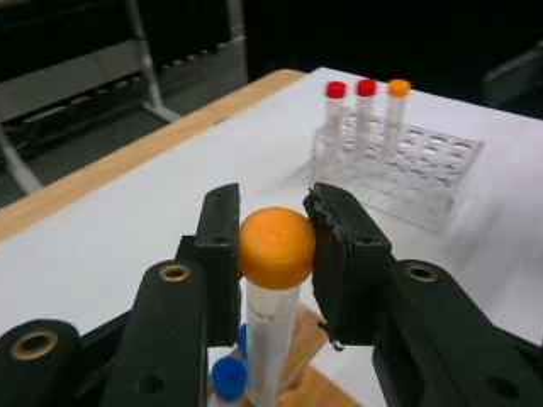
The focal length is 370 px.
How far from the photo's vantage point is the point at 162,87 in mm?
2213

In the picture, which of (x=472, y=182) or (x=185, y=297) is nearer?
(x=185, y=297)

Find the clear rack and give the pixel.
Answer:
[426, 170]

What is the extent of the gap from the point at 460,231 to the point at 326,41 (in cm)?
112.5

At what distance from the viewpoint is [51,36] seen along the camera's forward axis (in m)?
1.697

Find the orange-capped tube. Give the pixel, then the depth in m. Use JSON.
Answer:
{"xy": [272, 289], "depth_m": 0.090}

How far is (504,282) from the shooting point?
13.62 inches

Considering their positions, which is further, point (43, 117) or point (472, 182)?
point (43, 117)

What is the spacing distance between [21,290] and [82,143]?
1.639 m

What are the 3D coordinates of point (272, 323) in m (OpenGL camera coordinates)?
(0.000, -0.035, -0.107)

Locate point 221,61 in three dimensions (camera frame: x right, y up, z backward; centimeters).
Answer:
(-34.5, 96.4, -248.5)

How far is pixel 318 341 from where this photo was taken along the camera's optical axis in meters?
0.215

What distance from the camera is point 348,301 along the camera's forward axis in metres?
0.078

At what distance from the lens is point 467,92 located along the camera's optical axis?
41.51 inches

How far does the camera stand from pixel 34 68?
1698 mm

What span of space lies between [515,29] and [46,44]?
1871 millimetres

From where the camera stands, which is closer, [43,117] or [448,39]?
[448,39]

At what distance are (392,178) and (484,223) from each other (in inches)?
4.37

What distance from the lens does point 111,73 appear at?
5.732ft
